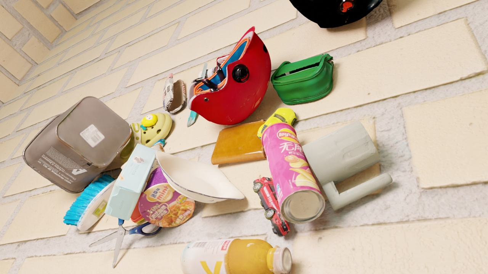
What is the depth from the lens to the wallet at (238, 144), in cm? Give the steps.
Edge pixels: (211, 156), (265, 156)
Physical size across the view ≈ 12.2 cm
Size in pixels = 265 - 211 = 54 px
Focal length ≈ 350 px
Distance = focal length × physical size / size in pixels = 350 × 12.2 / 54 = 79.1 cm
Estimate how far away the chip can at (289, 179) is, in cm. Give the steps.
Edge pixels: (267, 126), (309, 222)
Physical size across the view ≈ 18.2 cm
Size in pixels = √((309 - 267)² + (222 - 126)²) = 105 px
Distance = focal length × physical size / size in pixels = 350 × 18.2 / 105 = 60.7 cm
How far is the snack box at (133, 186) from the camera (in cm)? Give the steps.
Edge pixels: (147, 146), (115, 217)
Physical size across the view ≈ 16.1 cm
Size in pixels = √((147 - 115)² + (217 - 146)²) = 78 px
Distance = focal length × physical size / size in pixels = 350 × 16.1 / 78 = 72.2 cm
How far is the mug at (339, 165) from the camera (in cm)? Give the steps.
Edge pixels: (331, 132), (363, 196)
Physical size across the view ≈ 11.9 cm
Size in pixels = √((363 - 331)² + (196 - 132)²) = 72 px
Distance = focal length × physical size / size in pixels = 350 × 11.9 / 72 = 57.8 cm
